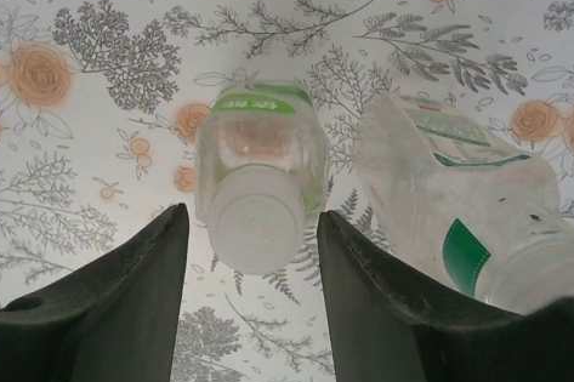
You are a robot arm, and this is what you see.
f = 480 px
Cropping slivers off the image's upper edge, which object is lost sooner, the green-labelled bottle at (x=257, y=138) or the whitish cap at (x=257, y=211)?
The green-labelled bottle.
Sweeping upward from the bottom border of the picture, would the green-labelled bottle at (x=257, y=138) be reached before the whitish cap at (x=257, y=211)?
No.
